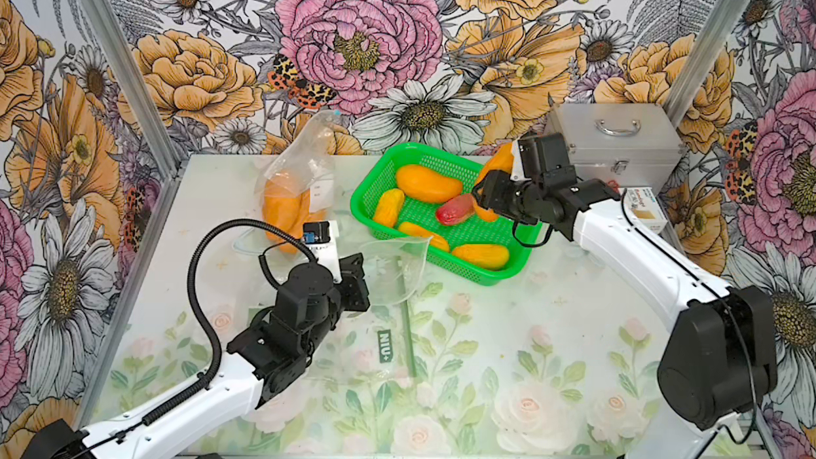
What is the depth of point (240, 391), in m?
0.547
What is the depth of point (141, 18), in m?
0.982
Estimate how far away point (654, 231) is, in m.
1.092
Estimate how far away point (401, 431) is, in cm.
83.7
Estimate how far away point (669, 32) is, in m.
1.014
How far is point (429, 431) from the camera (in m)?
0.835
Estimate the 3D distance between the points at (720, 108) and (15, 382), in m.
1.344
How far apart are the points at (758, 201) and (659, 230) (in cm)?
21.9
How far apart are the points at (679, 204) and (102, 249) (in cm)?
125.6
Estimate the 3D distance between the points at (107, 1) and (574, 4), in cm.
89.8
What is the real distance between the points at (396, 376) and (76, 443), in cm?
55.0
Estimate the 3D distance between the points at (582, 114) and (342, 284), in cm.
72.7
